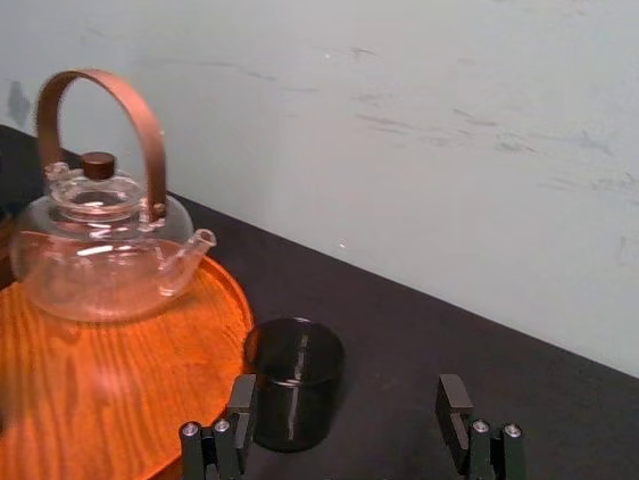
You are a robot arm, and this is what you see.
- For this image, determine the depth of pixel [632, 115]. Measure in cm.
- about 34.0 cm
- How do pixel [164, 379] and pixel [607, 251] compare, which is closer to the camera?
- pixel [164, 379]
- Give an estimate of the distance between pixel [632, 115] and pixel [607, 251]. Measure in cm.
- about 11.4 cm
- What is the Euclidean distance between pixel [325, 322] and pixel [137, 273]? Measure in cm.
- about 16.6 cm
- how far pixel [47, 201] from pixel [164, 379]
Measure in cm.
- about 17.8 cm
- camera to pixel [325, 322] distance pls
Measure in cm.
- about 40.9 cm
